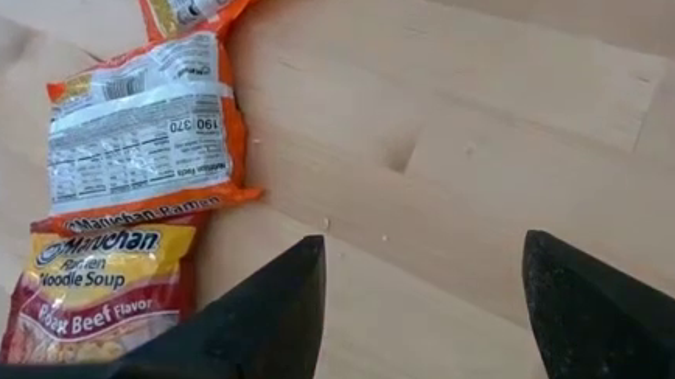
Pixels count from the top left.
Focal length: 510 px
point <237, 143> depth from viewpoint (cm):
30.7
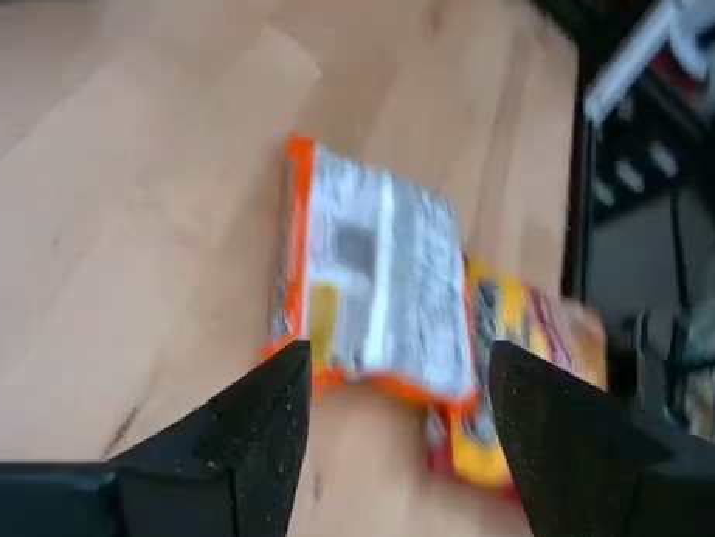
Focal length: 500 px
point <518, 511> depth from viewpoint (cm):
28.8
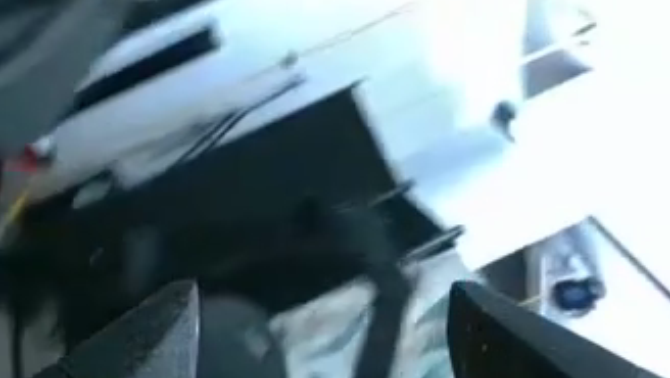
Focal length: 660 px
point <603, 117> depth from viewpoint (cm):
363.8
